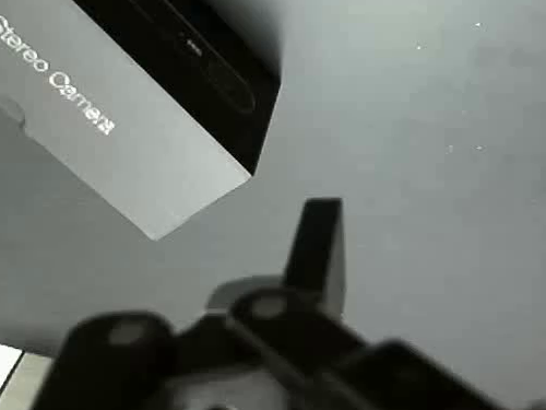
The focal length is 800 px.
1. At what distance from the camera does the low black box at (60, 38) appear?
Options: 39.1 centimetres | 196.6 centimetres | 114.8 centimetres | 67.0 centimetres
39.1 centimetres
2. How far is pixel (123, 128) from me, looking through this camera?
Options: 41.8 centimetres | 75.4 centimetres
41.8 centimetres
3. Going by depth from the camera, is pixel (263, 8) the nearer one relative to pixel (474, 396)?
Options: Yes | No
No
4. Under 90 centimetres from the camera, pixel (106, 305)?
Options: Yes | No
Yes
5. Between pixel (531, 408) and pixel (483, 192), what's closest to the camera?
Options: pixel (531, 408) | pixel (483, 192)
pixel (483, 192)
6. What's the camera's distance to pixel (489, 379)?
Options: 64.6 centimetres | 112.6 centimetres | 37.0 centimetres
64.6 centimetres
